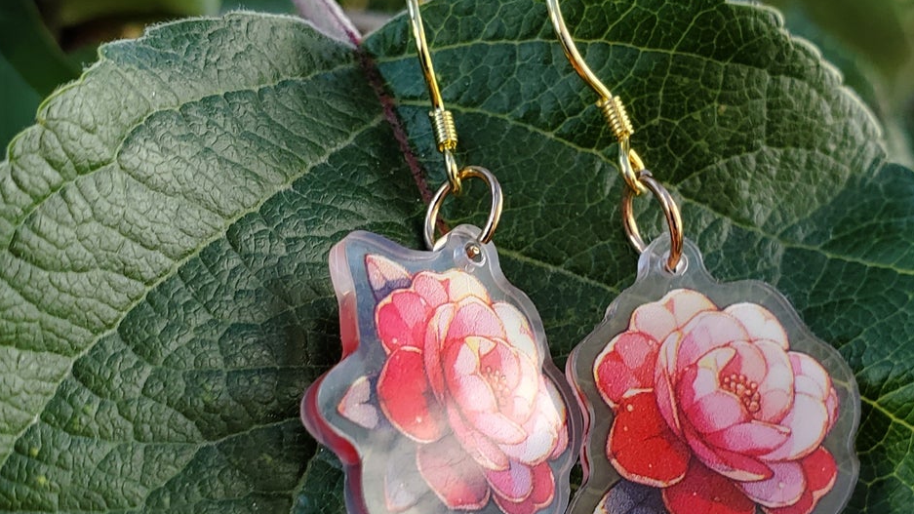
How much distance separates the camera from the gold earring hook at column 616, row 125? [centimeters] ~13.3 centimeters
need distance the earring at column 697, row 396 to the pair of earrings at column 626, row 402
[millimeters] ~5 millimeters
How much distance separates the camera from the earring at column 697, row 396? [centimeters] ~13.9 centimeters
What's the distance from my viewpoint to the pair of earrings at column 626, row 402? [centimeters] ~13.8 centimeters
